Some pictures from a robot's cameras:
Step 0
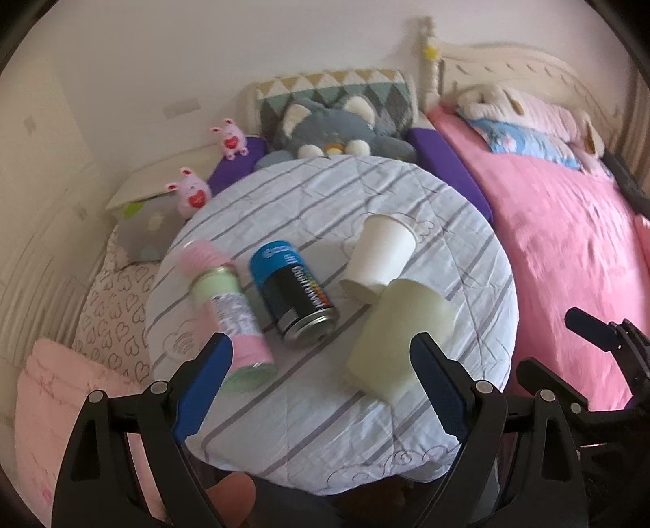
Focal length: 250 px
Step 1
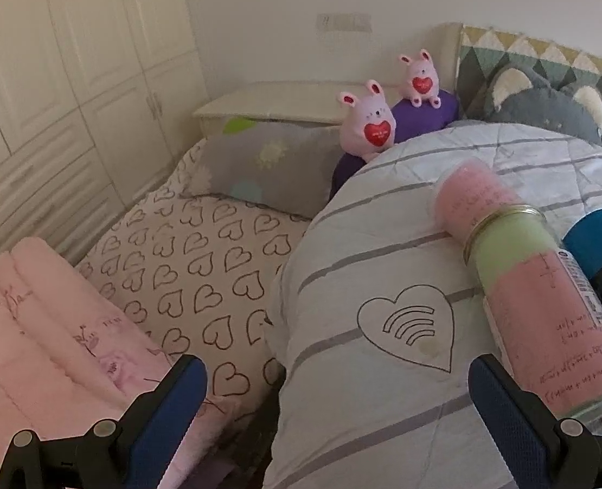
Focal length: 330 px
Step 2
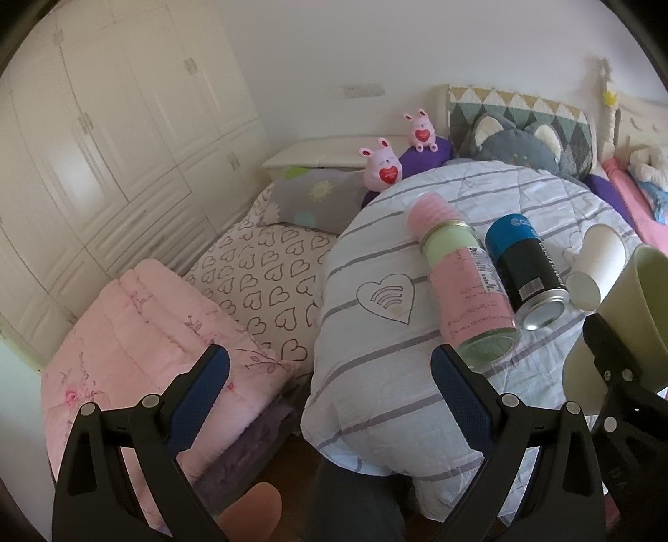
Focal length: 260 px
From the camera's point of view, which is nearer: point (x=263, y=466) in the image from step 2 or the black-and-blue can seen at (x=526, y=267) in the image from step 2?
It's the black-and-blue can seen at (x=526, y=267) in the image from step 2.

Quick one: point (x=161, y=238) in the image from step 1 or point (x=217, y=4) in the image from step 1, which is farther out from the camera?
That's point (x=217, y=4) in the image from step 1.

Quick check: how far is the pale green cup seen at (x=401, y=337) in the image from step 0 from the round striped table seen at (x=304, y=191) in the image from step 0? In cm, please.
I get 32.1 cm.

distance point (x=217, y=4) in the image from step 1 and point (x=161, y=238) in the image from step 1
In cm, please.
The distance is about 129.5 cm.

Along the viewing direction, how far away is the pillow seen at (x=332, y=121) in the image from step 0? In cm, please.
About 82.4 cm.

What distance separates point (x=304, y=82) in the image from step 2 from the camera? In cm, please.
Estimated at 130.9 cm.

